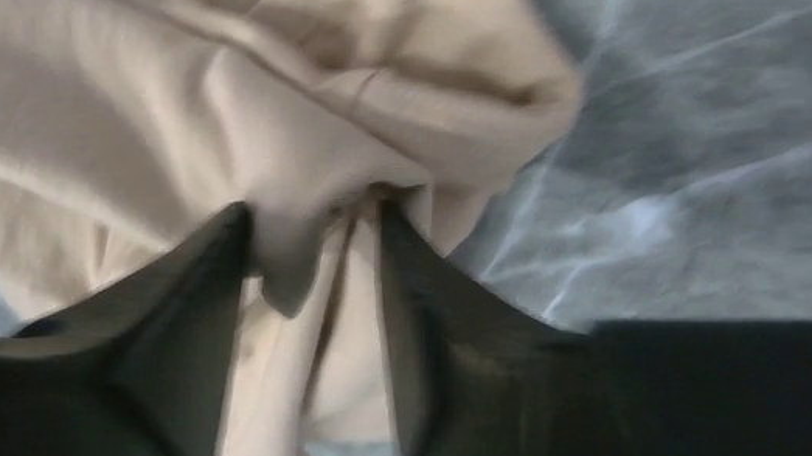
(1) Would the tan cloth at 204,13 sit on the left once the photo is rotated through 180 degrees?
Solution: No
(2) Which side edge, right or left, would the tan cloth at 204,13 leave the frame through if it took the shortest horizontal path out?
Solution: Left
